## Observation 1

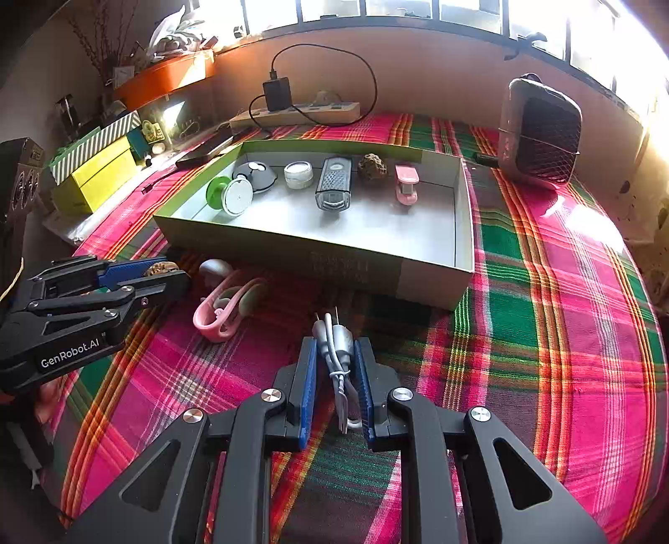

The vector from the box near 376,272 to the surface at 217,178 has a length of 6.7 inches.
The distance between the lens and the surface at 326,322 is 5.0 inches.
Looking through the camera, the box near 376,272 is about 5.4 inches away.
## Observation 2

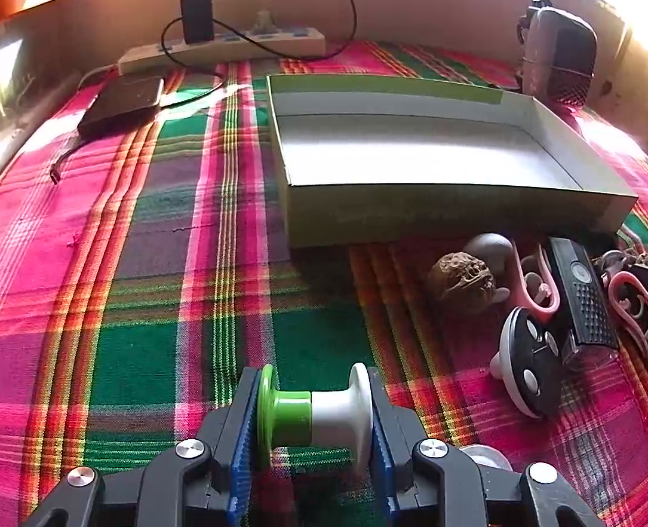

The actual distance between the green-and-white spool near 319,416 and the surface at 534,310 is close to 4.0 inches.
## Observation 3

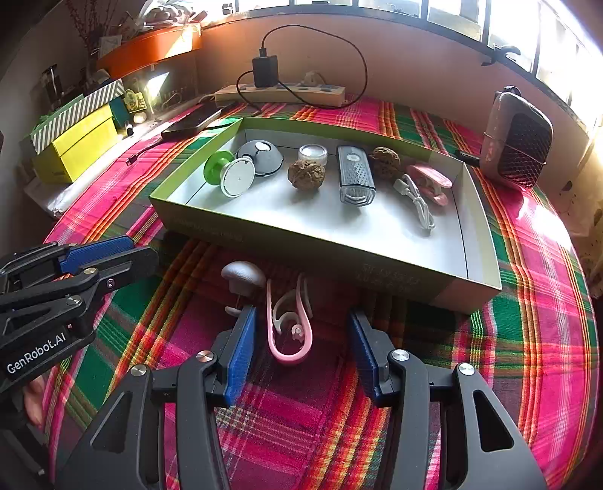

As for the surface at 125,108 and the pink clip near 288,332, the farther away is the surface at 125,108.
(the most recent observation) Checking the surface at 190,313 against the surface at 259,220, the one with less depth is the surface at 190,313.
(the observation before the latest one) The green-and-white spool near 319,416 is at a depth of 3.8 inches.
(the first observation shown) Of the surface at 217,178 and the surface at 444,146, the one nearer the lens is the surface at 217,178.
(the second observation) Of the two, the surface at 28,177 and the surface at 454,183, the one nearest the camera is the surface at 454,183.
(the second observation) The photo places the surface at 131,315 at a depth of 5.6 inches.
